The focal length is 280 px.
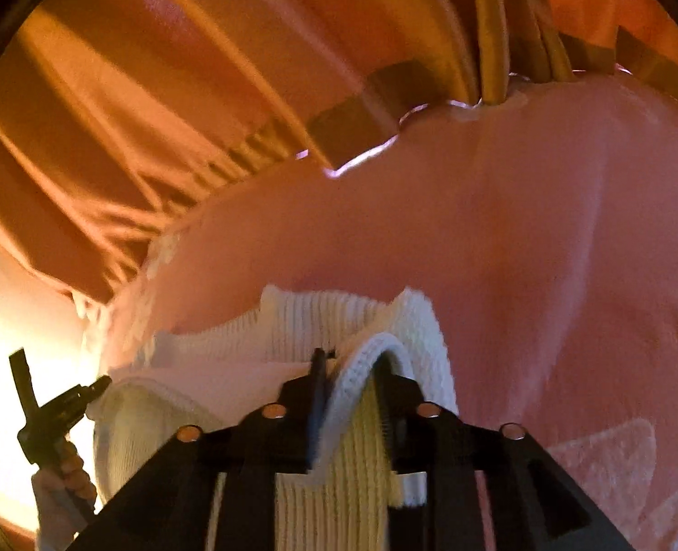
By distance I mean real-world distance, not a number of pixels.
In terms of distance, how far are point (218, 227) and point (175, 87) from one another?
21.4cm

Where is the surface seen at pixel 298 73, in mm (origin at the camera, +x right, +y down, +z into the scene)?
(-43, -206, 232)

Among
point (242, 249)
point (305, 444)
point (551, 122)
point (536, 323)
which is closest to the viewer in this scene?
point (305, 444)

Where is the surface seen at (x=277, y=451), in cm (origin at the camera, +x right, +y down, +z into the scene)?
(-1.7, 4.6, 6.2)

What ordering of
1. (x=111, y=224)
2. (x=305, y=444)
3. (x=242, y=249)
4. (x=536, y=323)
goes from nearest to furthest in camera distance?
1. (x=305, y=444)
2. (x=536, y=323)
3. (x=242, y=249)
4. (x=111, y=224)

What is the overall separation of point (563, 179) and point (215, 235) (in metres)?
0.414

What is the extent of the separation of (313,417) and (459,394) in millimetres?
108

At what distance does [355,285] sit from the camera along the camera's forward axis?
0.716 ft

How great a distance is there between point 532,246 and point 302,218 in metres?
0.221

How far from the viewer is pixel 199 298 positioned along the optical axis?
0.319 meters

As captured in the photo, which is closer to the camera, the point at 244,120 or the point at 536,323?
the point at 536,323

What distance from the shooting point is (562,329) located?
130 millimetres

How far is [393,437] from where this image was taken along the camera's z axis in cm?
7.0

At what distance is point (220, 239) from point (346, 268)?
216 millimetres

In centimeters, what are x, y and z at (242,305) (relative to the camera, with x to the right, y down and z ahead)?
(-9.8, 2.9, 27.4)

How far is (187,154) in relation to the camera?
0.360 metres

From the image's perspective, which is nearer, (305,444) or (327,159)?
(305,444)

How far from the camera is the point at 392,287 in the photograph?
0.202 meters

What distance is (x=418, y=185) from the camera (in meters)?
0.241

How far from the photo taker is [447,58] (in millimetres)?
228

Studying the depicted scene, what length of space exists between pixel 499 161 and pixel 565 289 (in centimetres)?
13.3

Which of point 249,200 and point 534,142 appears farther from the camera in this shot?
point 249,200

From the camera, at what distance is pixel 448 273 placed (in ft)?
0.615
